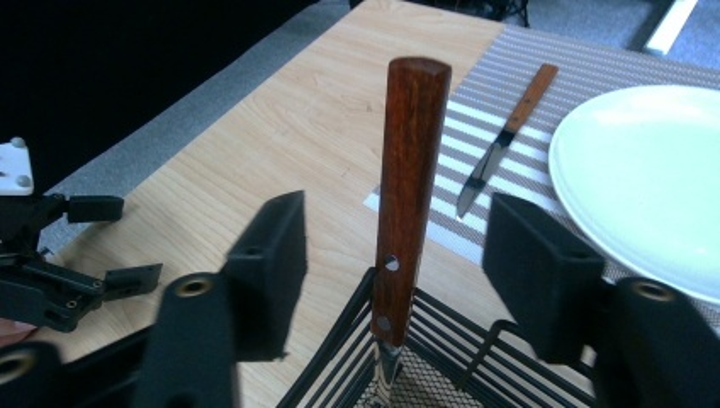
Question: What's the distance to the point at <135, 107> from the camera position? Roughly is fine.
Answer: 111 cm, roughly.

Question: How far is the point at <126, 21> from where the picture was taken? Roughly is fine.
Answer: Looks like 97 cm.

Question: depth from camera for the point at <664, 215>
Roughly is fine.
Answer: Looks like 27 cm.

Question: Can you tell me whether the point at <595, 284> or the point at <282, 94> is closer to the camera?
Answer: Looks like the point at <595, 284>.

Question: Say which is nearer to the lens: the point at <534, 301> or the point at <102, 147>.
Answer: Going with the point at <534, 301>.

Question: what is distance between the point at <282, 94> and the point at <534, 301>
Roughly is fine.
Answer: They're about 39 cm apart.

